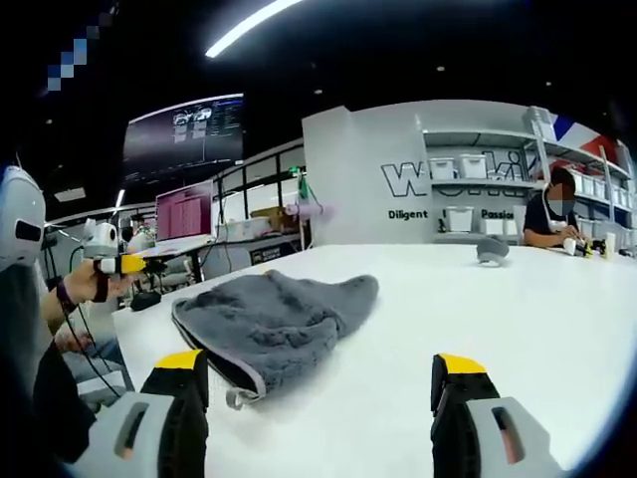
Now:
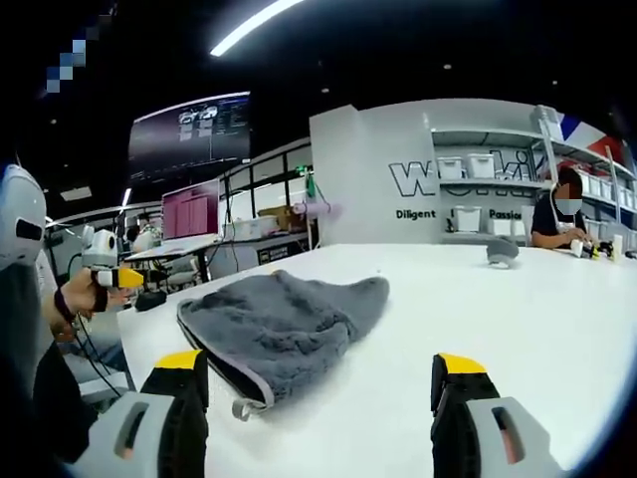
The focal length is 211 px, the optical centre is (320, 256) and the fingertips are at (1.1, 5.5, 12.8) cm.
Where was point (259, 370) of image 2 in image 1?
[251, 362]
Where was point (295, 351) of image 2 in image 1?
[285, 344]
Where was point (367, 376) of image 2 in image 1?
[356, 370]
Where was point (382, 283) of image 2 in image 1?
[371, 281]
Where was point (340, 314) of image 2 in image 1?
[330, 310]
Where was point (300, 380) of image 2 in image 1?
[290, 372]
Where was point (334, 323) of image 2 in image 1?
[324, 318]
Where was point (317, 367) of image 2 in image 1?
[306, 360]
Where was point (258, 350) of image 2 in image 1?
[251, 345]
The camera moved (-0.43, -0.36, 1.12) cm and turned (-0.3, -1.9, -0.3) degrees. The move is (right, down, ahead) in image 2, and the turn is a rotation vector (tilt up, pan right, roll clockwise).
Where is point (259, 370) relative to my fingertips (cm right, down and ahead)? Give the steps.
In image 1: (251, 362)
Lens distortion: too large to triangulate
Depth by eye ~ 15.8 cm
Right of the camera ~ -5.3 cm
Down from the camera ~ 9.9 cm
From the fingertips = (right, down, depth) - fingertips = (-5.3, 9.9, 15.8) - (1.1, 5.5, 12.8) = (-6.4, 4.4, 3.0) cm
Would closing now pinch that exact spot? no
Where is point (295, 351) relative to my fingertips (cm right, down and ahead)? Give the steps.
In image 1: (285, 344)
Lens distortion: small
Corrected for the turn = (285, 344) rotated by (0.3, 1.9, 0.3) degrees = (292, 342)
Disparity in y = 342 - 351 = -9 px, too small to triangulate
Depth by eye ~ 20.9 cm
Right of the camera ~ -2.7 cm
Down from the camera ~ 10.2 cm
From the fingertips = (right, down, depth) - fingertips = (-2.7, 10.2, 20.9) - (1.1, 5.5, 12.8) = (-3.8, 4.7, 8.1) cm
Would closing now pinch that exact spot? no
